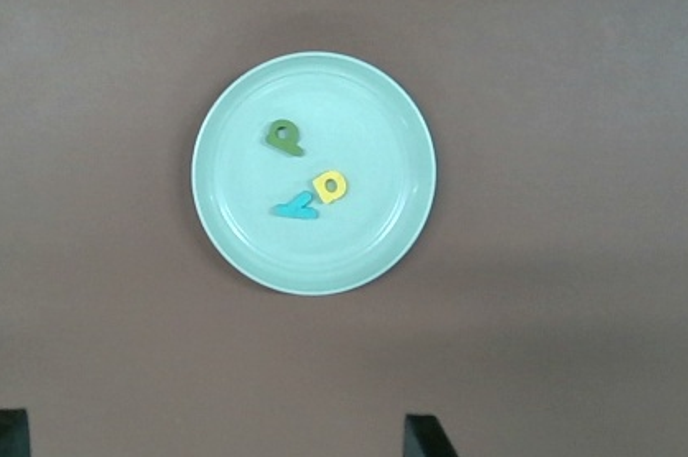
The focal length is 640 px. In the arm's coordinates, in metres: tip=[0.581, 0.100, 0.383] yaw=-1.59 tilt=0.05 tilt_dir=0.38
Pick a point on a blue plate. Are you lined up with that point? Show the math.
Blue plate: at (328, 104)
Spot straight below the gripper: (255, 234)
Error right in the picture ≈ 0.062 m
Error up in the picture ≈ 0.109 m
Picture right, in the arm's axes = (cos(yaw), sin(yaw)) = (cos(-1.59), sin(-1.59)) = (-0.019, -1.000)
Picture up, in the arm's axes = (-sin(yaw), cos(yaw)) = (1.000, -0.019)
Move = error right × picture right + error up × picture up = 0.062 × (-0.019, -1.000) + 0.109 × (1.000, -0.019) = (0.108, -0.064) m
Target = tip + move = (0.581, 0.100) + (0.108, -0.064) = (0.689, 0.036) m
Length of the move = √(0.108² + (-0.064)²) = 0.126 m
Lined up (within 0.02 m)? 0.126 ≥ 0.02, so no
